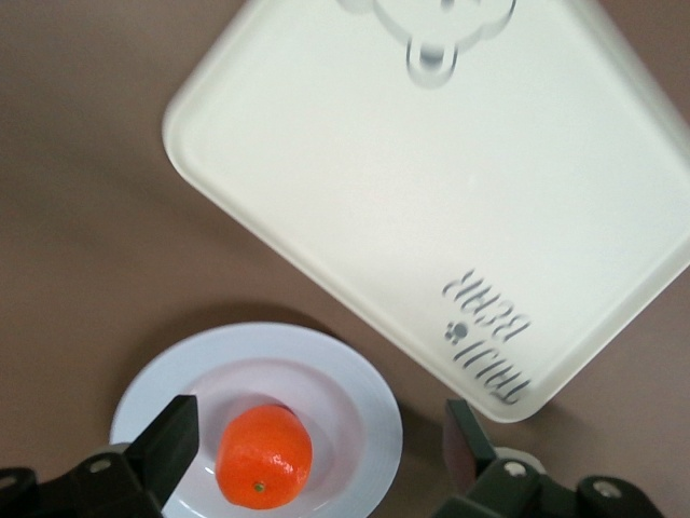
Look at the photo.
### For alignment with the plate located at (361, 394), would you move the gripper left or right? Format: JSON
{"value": "right"}

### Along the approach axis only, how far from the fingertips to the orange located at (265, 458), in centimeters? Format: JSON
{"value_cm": 11.9}

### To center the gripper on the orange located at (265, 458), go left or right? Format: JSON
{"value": "left"}

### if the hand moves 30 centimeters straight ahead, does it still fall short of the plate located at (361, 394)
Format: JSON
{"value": false}

